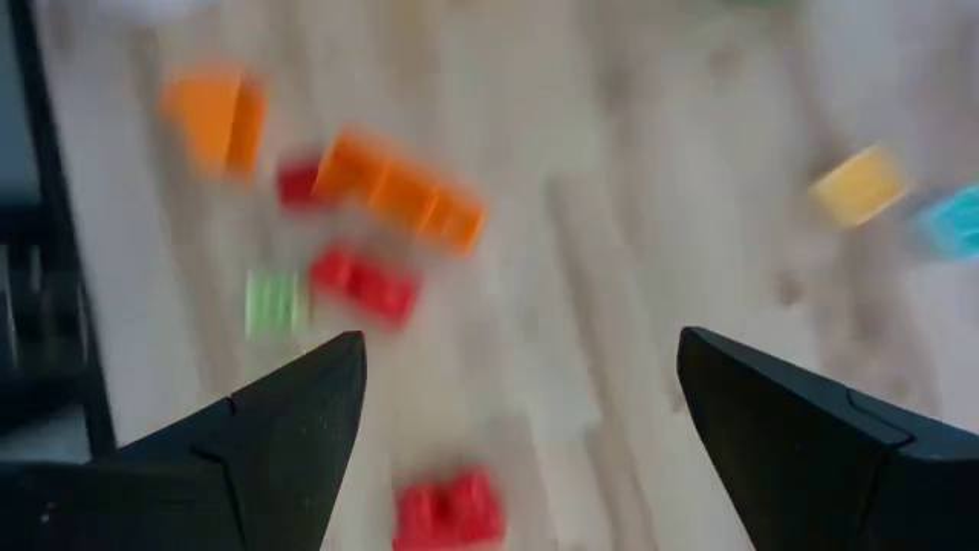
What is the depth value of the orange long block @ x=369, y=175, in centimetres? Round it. Maybe 28 cm.
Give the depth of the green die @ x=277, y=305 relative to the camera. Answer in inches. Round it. It's about 12 in away.
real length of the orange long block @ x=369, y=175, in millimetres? It measures roughly 95 mm.
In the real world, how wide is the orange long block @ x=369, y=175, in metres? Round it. Looks like 0.04 m.
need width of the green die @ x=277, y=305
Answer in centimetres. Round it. 4 cm
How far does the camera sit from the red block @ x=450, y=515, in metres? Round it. Roughly 0.29 m from the viewpoint.
